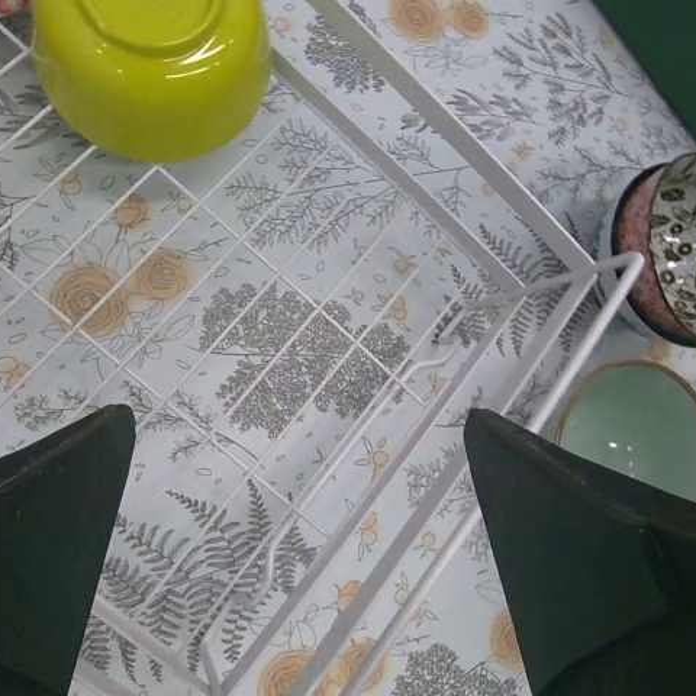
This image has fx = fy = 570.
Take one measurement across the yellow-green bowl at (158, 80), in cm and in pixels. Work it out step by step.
Physical size ≈ 10.1 cm
Edges: (41, 81), (267, 81)
Apparent size = 267 - 41 = 226 px
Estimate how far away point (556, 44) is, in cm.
41.2
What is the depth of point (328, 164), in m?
0.35
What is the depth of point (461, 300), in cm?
36.7
